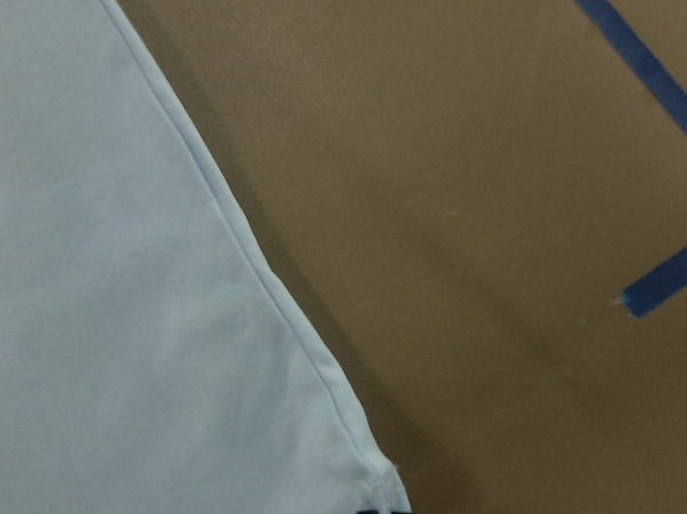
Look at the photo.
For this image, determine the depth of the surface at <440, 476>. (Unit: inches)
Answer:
6.5 inches
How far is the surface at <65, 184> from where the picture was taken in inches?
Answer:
7.4 inches
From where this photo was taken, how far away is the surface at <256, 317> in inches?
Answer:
6.9 inches
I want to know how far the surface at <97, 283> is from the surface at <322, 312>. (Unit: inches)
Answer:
3.0 inches
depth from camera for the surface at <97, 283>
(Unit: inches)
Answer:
7.1 inches
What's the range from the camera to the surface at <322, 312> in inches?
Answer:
7.0 inches
